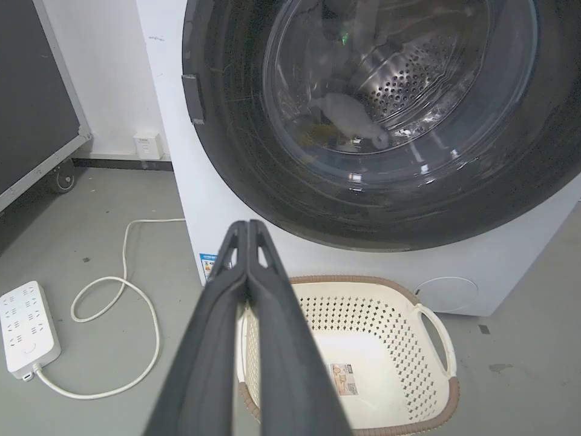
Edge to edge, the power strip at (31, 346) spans 4.4 inches.
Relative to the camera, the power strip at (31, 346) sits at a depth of 24.1 inches.
